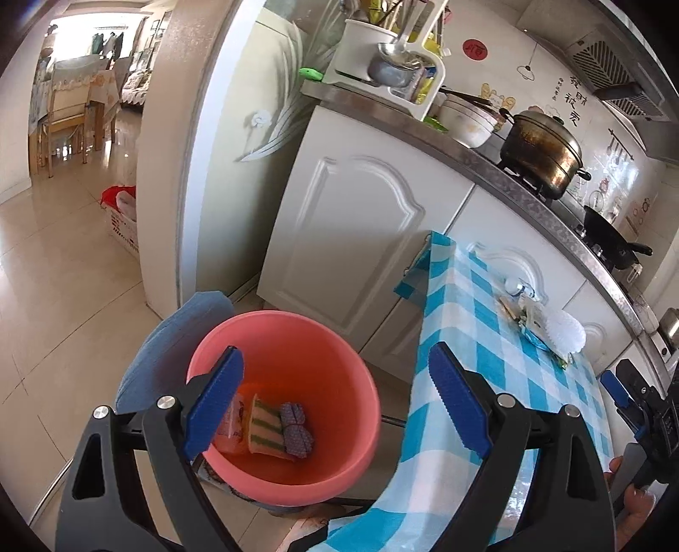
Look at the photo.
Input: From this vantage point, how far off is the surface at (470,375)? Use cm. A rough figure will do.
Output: 8 centimeters
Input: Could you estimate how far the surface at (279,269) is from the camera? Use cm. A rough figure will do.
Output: 78 centimeters
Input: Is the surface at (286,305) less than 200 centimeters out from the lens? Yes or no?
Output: yes
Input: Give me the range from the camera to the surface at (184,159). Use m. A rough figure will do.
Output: 0.37 meters
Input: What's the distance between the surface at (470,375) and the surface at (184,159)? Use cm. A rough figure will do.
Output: 49 centimeters
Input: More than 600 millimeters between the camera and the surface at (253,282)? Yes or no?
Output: yes
